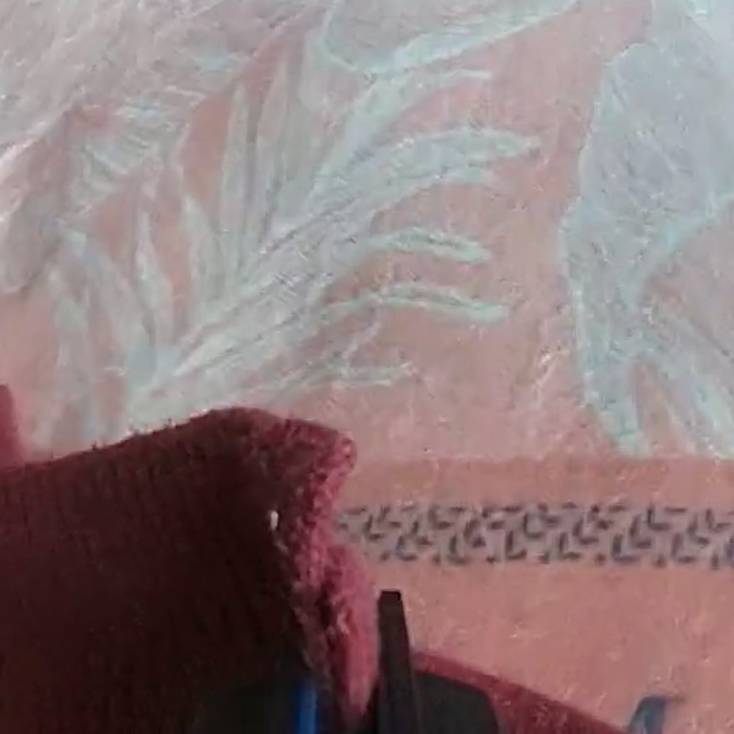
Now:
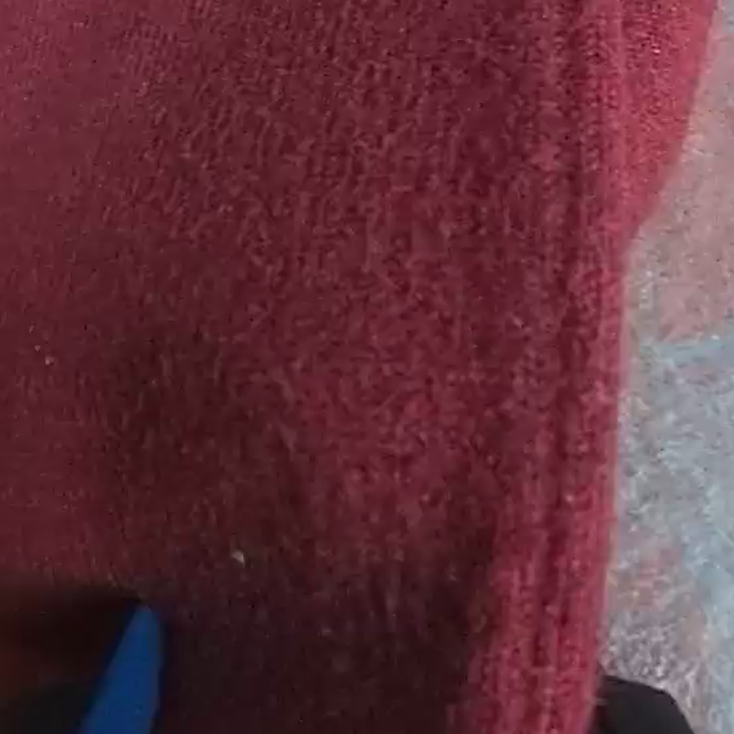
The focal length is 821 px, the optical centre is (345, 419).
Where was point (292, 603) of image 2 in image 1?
out of view
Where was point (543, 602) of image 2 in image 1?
out of view
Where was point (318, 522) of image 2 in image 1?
out of view
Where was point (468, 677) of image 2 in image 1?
out of view
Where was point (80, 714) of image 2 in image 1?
on the gripper
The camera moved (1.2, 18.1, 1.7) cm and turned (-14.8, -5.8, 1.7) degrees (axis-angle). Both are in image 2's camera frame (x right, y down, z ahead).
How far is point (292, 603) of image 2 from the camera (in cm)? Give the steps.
Match in image 1: out of view, so can't triangulate
Estimated depth ≈ 10.5 cm
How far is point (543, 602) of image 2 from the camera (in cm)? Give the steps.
Match in image 1: out of view, so can't triangulate
Estimated depth ≈ 9.0 cm
